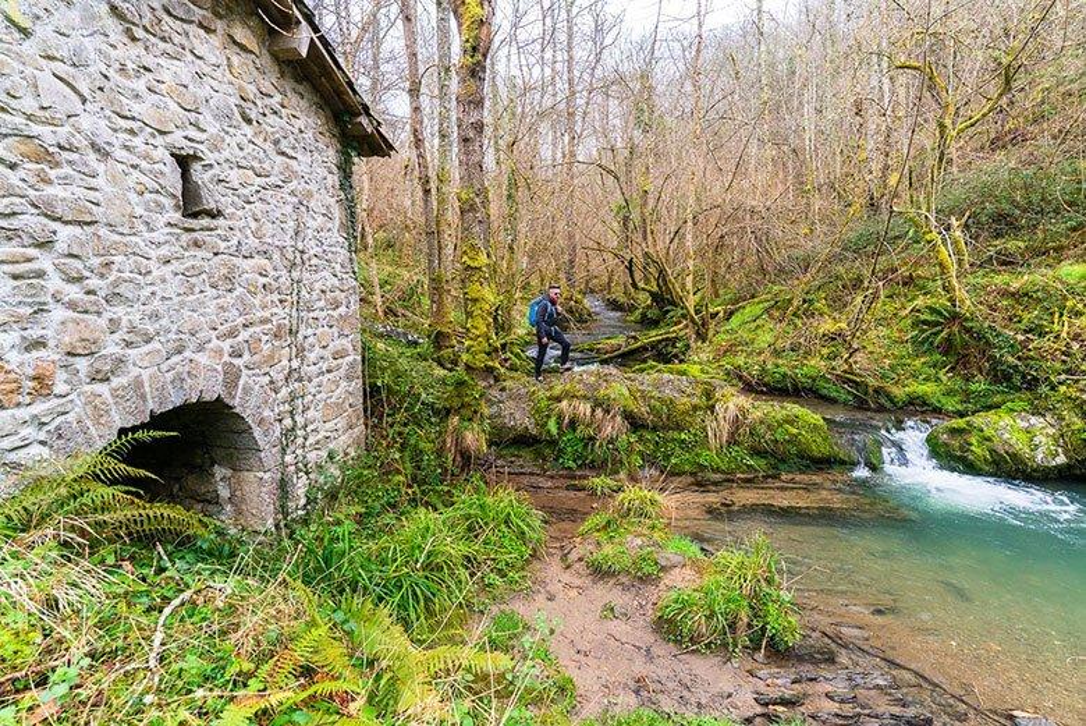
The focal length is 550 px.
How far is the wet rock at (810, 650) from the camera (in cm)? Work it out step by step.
Opposite edges: (791, 651), (837, 656)
True size ~ 36.6 cm
Apparent size = sqrt((837 - 791)**2 + (656 - 651)**2) = 46 px
Distance = focal length * true size / apparent size = 550 * 36.6 / 46 = 437.6 cm
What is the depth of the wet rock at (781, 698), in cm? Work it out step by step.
Opposite edges: (753, 699), (803, 698)
True size ~ 34.9 cm
Apparent size = sqrt((803 - 753)**2 + (699 - 698)**2) = 50 px
Distance = focal length * true size / apparent size = 550 * 34.9 / 50 = 383.9 cm
